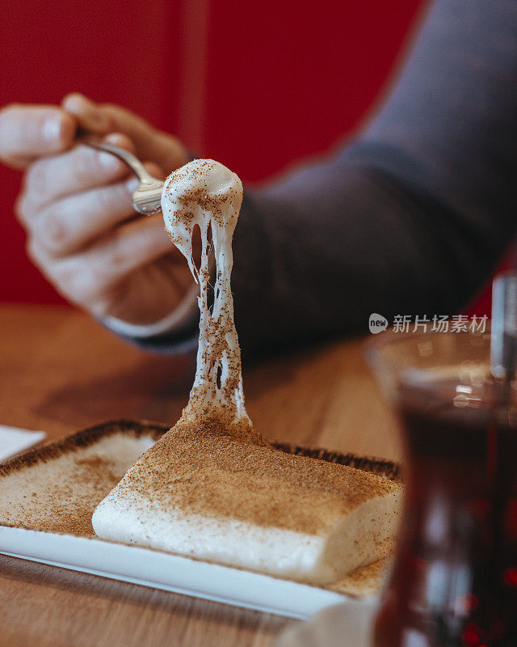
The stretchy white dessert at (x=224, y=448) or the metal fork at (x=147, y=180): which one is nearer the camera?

Going with the stretchy white dessert.

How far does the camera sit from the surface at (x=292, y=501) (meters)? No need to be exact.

0.34 m.

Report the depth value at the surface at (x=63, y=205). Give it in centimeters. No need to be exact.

It's about 54 cm away.

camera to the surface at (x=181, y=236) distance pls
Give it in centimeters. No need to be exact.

It's about 38 cm away.

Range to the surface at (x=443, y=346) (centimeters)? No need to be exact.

It's roughly 30 cm from the lens.

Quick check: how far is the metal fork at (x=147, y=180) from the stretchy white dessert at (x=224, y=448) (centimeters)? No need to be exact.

Close to 14 cm.

